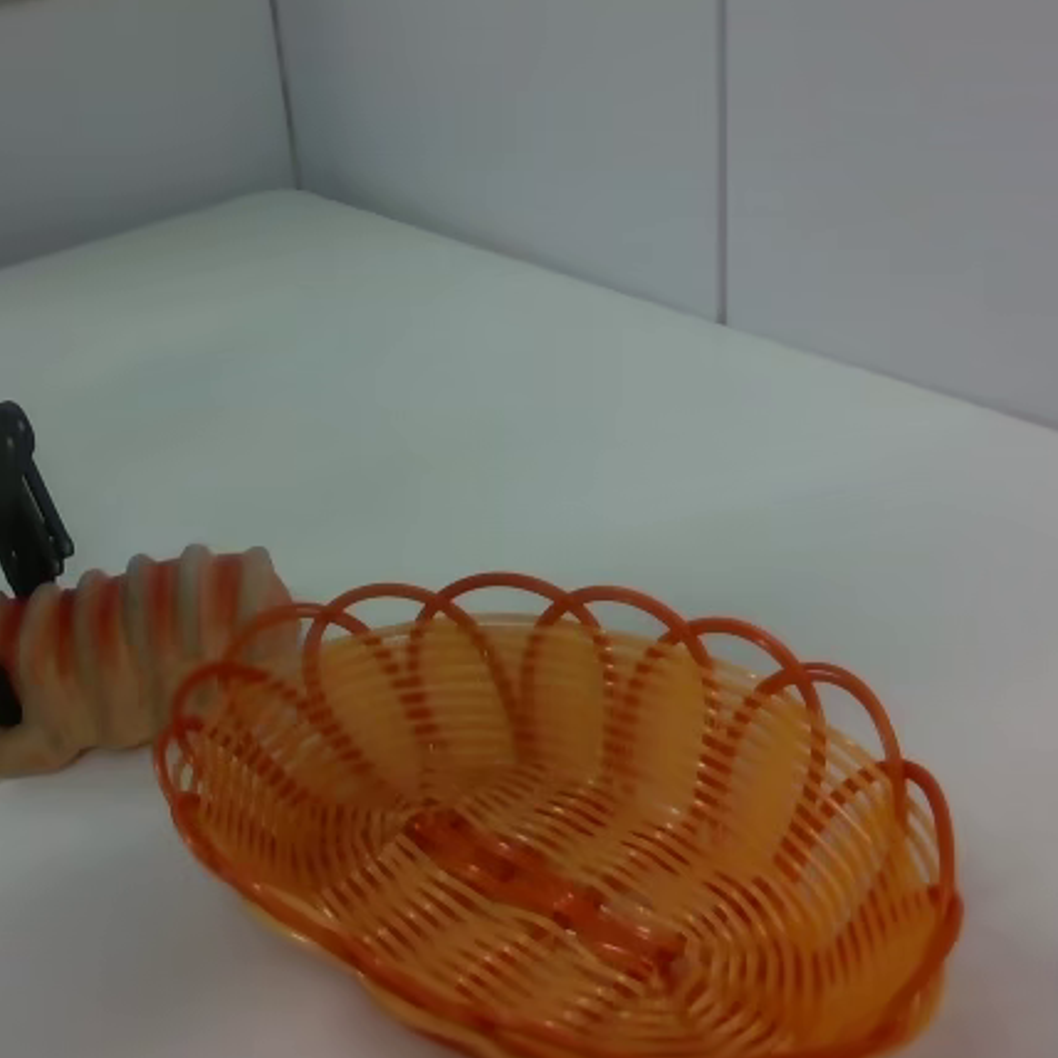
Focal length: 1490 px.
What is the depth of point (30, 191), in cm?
91.5
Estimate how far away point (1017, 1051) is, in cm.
30.2
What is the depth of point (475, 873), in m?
0.350
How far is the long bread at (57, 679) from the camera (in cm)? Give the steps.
Actual size: about 5.0 cm
Endpoints: (36, 594), (77, 760)
Size in pixels = sqrt((77 - 36)^2 + (760 - 594)^2) = 171 px
Depth = focal length * actual size / size in pixels = 1490 * 5.0 / 171 = 43.6 cm
